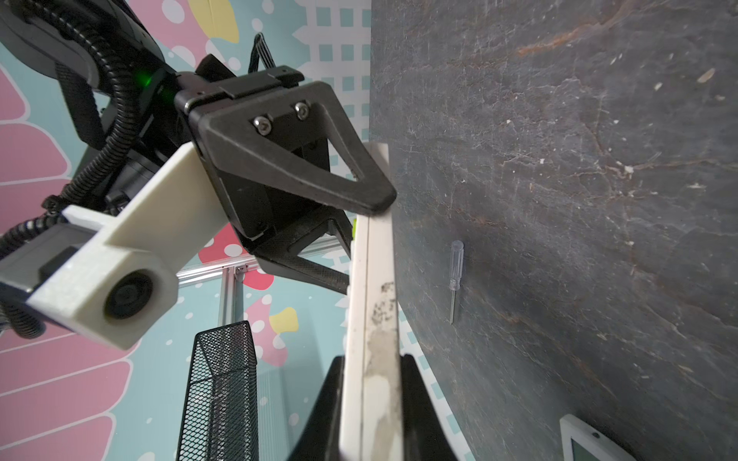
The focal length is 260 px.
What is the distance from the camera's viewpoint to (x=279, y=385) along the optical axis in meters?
0.563

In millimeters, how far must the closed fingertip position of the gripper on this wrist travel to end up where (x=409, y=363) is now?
17

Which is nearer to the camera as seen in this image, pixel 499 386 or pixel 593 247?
pixel 593 247

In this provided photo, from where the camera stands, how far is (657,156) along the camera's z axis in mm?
161

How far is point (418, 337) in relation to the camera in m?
0.587

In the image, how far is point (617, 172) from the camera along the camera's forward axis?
0.595 ft

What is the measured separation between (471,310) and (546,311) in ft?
0.427

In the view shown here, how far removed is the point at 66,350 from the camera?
613mm

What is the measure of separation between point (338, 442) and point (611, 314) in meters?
0.241

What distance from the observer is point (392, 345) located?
2.80 inches

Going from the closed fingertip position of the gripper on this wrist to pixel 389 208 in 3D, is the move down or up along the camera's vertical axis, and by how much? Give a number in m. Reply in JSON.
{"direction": "up", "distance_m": 0.057}

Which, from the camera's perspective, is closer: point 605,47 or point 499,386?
point 605,47

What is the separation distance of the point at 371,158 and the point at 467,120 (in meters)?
0.248

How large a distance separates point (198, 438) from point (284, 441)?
148 mm

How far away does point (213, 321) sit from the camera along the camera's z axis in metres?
0.672

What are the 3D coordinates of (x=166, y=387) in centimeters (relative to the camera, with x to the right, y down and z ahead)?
(-45.1, 33.4, 56.0)

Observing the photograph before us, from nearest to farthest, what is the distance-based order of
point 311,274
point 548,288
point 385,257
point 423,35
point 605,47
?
1. point 385,257
2. point 311,274
3. point 605,47
4. point 548,288
5. point 423,35

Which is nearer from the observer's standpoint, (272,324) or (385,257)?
(385,257)

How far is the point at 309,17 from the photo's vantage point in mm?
528

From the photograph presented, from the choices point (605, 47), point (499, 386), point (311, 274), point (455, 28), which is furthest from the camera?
point (499, 386)

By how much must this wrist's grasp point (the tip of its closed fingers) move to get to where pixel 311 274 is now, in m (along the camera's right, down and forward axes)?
(-0.036, -0.022, 0.060)

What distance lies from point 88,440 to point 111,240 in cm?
70.0

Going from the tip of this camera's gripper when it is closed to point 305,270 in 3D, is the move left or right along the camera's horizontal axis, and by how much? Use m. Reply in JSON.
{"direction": "left", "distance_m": 0.040}

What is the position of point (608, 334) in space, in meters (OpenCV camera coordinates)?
(0.188, 0.084, 0.206)

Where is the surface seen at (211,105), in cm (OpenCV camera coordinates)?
(-7.1, -4.8, 11.3)

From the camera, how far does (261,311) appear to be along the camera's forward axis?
0.696m

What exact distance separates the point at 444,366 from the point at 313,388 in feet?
0.944
